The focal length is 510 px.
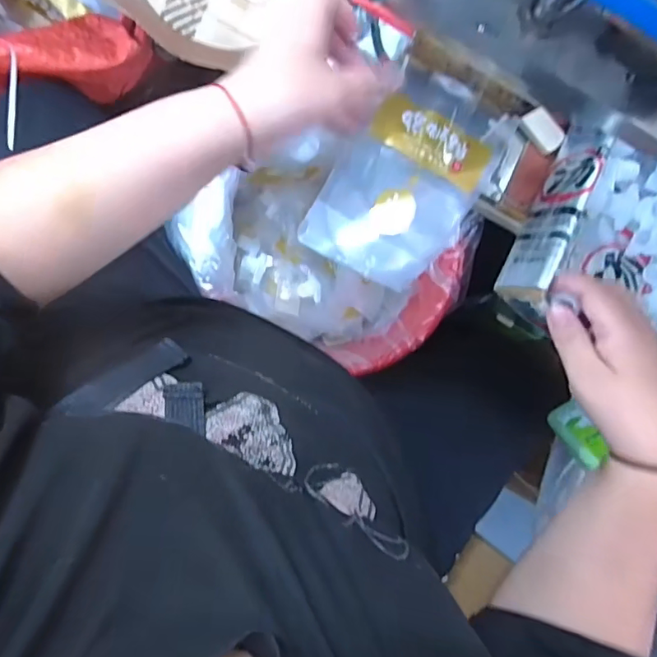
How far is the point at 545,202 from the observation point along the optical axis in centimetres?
46.3

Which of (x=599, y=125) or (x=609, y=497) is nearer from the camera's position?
(x=609, y=497)

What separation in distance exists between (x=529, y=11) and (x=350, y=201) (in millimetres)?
158

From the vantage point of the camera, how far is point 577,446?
1.903ft

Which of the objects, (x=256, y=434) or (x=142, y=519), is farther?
(x=256, y=434)

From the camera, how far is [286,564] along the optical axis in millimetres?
245

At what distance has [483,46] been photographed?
0.329 m

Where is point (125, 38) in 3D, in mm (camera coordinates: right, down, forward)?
(-213, -304, 487)

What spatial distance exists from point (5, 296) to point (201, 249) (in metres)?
0.305

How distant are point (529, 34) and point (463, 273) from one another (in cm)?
39.3

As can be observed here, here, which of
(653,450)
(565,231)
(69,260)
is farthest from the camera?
(565,231)

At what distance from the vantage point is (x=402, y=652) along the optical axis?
248 mm

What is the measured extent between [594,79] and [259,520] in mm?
323

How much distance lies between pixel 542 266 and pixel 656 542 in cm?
20.7

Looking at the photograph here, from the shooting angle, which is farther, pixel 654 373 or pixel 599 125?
pixel 599 125

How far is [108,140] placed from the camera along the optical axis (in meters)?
0.292

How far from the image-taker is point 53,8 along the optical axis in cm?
51.6

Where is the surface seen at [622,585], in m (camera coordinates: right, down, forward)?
(0.198, 0.175, 0.394)

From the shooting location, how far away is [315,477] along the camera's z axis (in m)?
0.339

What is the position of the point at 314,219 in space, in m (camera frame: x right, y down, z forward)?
(-0.013, -0.083, 0.379)

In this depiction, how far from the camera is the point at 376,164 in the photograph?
38.4cm

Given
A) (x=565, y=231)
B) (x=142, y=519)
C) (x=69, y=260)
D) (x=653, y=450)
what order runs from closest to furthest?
(x=142, y=519) → (x=69, y=260) → (x=653, y=450) → (x=565, y=231)

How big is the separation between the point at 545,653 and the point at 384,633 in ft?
0.674
